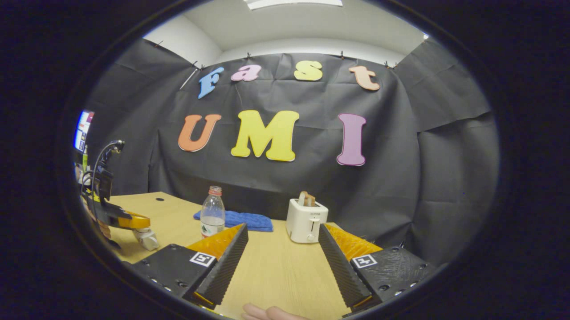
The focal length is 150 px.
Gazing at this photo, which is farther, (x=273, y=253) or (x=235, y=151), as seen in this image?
(x=235, y=151)

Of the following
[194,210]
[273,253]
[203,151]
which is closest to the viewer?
[273,253]

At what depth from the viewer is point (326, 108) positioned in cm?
72.5

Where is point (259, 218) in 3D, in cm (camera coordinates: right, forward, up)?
(-13.2, 64.7, -30.8)

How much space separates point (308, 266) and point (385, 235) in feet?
1.61

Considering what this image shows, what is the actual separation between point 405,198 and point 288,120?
78.4cm

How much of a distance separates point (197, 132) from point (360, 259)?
1087 millimetres

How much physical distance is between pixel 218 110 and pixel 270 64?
1.926 ft

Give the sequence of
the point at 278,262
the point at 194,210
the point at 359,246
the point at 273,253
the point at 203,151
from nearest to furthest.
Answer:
the point at 359,246 → the point at 278,262 → the point at 273,253 → the point at 194,210 → the point at 203,151

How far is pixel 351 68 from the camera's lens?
0.70 meters

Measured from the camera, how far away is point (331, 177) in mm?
675

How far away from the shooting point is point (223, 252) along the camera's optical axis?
81 millimetres

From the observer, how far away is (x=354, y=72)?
692 mm

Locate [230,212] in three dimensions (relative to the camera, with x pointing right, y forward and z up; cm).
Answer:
(-29.3, 67.0, -29.2)

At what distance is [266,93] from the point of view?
81.9 centimetres

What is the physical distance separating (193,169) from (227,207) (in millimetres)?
367

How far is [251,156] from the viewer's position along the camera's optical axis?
2.481 ft

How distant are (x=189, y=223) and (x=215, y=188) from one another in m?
0.34

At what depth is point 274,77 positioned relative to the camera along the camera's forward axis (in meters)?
0.84

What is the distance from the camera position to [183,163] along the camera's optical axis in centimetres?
80.5

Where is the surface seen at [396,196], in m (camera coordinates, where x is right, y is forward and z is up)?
(0.549, 0.538, -0.187)

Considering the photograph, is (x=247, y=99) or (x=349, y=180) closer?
(x=349, y=180)

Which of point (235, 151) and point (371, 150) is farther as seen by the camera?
point (235, 151)
